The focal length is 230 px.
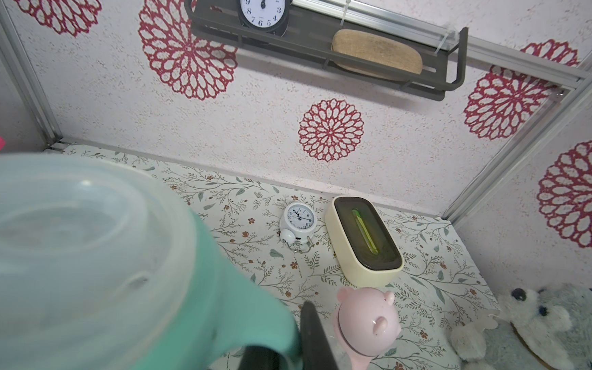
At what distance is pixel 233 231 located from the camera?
523mm

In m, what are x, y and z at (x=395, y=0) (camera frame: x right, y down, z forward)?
(0.190, -0.330, 0.447)

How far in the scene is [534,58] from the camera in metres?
0.489

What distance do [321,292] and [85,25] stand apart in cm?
72.5

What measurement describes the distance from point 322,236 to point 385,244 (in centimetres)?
14.5

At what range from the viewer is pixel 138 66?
522mm

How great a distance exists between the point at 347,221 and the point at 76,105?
0.747 m

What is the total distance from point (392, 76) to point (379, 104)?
0.517 feet

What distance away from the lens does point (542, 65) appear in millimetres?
493

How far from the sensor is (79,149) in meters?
0.589

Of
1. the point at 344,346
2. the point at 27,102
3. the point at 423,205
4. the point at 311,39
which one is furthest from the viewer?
the point at 423,205

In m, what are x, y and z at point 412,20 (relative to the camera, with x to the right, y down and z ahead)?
(0.223, -0.295, 0.450)

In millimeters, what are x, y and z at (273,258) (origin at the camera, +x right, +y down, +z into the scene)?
(-51, 150, 499)

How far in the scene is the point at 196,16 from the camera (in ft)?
1.200

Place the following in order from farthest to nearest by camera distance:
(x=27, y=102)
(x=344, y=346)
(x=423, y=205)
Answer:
1. (x=423, y=205)
2. (x=27, y=102)
3. (x=344, y=346)

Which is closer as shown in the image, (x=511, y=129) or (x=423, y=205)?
(x=511, y=129)

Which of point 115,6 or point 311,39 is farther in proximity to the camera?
point 115,6

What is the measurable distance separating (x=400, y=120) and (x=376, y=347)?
508mm

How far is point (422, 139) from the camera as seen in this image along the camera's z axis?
63.5 cm

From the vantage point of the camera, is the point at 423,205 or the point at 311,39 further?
the point at 423,205

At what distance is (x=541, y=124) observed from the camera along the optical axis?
56.8cm

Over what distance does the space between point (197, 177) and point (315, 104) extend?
36.4 cm

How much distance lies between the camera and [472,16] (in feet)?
1.515
